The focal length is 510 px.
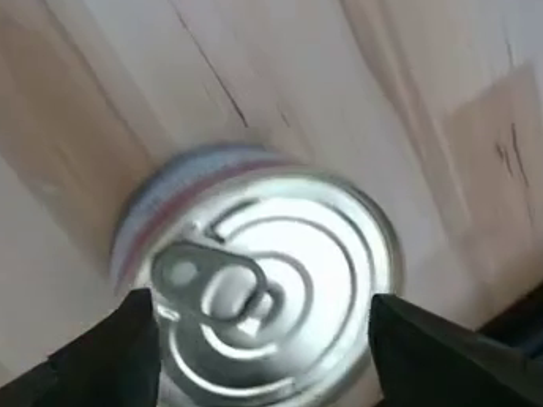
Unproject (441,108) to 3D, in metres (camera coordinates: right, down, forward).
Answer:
(0.061, -0.034, 0.194)

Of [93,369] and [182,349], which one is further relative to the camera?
[182,349]

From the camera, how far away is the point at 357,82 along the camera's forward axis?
17.6cm

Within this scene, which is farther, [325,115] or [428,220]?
[428,220]

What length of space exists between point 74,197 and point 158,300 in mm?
45

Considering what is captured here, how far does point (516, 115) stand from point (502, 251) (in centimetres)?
5.9

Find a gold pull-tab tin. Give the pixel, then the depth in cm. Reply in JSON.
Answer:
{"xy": [258, 298], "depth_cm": 14.0}

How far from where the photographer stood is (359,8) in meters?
0.17

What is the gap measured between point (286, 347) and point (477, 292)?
122mm

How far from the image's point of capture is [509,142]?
212 mm

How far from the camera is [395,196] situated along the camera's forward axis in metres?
0.20

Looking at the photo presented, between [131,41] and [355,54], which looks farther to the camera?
[355,54]

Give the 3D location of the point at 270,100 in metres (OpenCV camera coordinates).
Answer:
(-0.001, -0.033, 0.165)

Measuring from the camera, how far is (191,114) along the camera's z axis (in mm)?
157

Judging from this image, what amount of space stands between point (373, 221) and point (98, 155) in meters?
0.08

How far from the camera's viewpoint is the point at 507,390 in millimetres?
67

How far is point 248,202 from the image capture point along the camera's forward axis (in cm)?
13.3

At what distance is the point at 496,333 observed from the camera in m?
0.24
